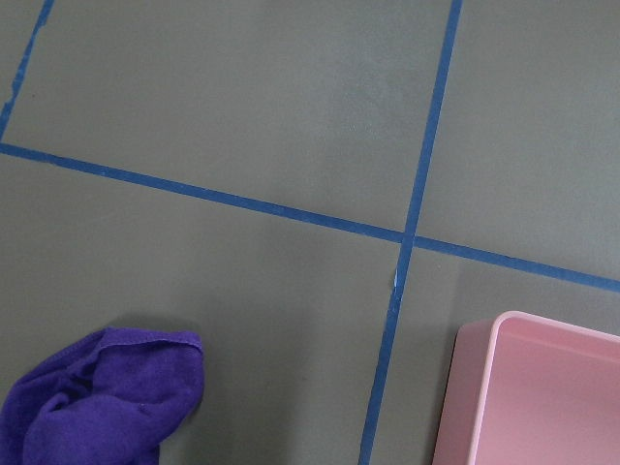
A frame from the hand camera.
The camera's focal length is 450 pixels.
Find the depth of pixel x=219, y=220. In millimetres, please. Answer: Estimated at 413 mm.
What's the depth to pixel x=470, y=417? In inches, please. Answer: I'd estimate 11.7 in.
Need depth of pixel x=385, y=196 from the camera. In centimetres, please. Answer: The depth is 41.4 cm.
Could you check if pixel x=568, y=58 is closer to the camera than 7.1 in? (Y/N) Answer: N.
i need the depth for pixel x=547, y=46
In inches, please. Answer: It's 17.3 in away.
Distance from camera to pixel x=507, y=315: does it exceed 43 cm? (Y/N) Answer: N.
